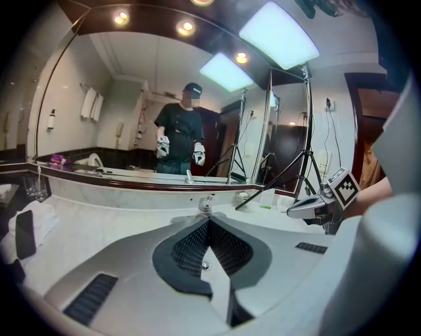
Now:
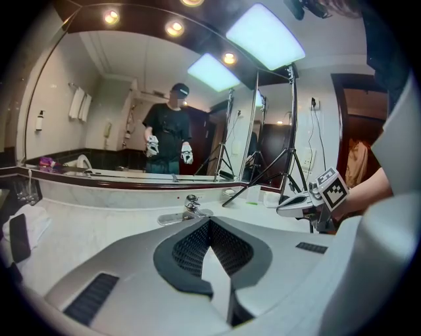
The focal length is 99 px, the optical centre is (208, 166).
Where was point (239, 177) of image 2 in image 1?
[252, 179]
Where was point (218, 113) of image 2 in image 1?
[229, 113]
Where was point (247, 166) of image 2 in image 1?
[260, 168]
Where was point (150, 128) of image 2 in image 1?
[162, 128]
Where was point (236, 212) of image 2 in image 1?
[248, 215]
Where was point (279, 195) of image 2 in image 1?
[294, 199]
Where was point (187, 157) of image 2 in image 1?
[199, 158]
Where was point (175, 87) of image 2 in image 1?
[188, 87]
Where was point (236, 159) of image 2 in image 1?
[248, 161]
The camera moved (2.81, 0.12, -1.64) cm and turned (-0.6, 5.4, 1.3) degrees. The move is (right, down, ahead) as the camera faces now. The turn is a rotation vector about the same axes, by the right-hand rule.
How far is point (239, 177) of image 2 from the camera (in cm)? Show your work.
In image 1: (252, 179)
Lens distortion: small
With the camera's turn undone = (252, 179) rotated by (0.6, -5.4, -1.3) degrees = (241, 177)
Parallax in x = 241 - 239 = 2 px, too small to triangulate
Estimated depth ≈ 106.2 cm
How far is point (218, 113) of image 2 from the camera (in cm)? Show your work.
In image 1: (229, 113)
Lens distortion: too large to triangulate
Estimated depth ≈ 175.4 cm
